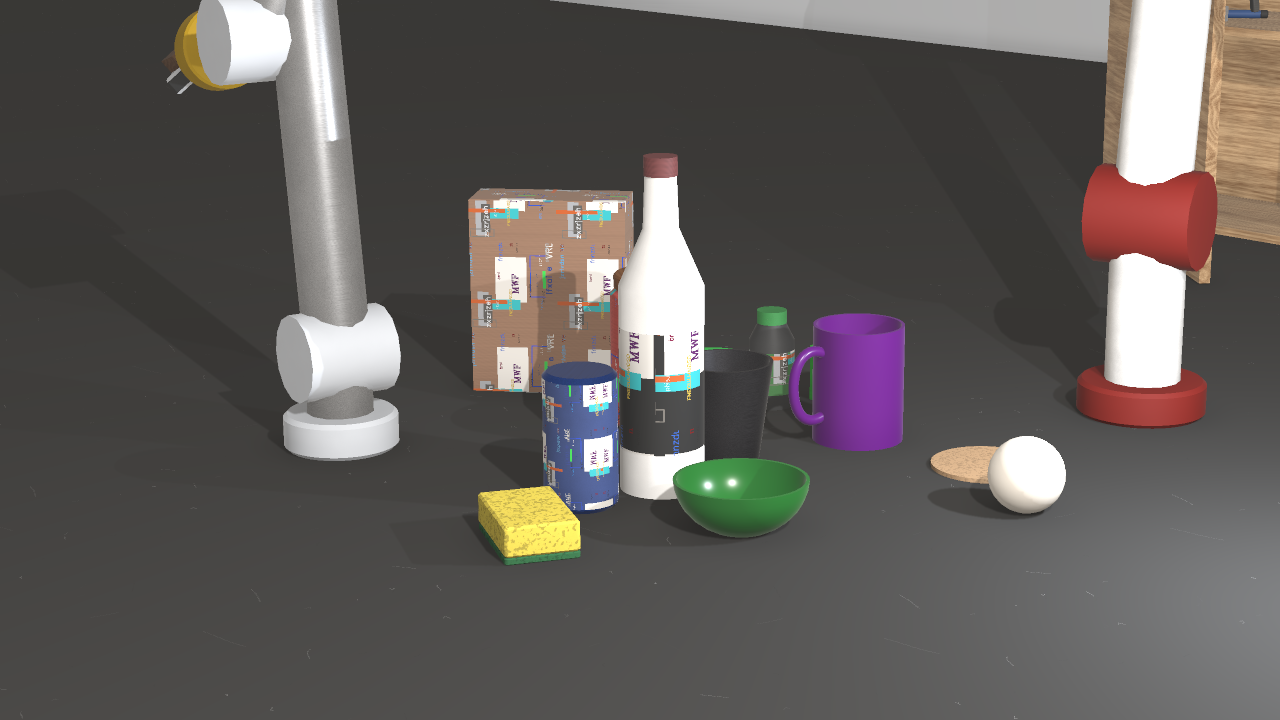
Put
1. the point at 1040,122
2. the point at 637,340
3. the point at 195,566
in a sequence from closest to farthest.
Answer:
the point at 195,566 → the point at 637,340 → the point at 1040,122

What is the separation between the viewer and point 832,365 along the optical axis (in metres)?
2.16

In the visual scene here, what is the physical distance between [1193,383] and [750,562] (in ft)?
2.01

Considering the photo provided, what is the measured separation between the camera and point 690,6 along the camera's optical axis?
18.748ft

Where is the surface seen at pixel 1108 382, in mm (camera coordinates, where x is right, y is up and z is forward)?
(462, -22, 2265)

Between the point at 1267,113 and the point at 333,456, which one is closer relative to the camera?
the point at 333,456

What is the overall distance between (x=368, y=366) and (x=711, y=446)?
0.33 meters

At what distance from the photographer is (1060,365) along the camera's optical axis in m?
2.46

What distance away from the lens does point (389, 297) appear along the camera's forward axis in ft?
9.17

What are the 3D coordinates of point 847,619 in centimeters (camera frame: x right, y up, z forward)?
(15.8, -19.8, 175.0)

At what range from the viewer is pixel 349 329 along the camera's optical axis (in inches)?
84.48

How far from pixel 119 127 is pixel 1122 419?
7.762 feet

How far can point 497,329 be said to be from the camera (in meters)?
2.36

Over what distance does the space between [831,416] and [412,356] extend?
0.56 meters

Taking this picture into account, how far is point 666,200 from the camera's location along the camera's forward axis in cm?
198.9

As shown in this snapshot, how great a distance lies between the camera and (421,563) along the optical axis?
1879 mm

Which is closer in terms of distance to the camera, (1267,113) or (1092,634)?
(1092,634)
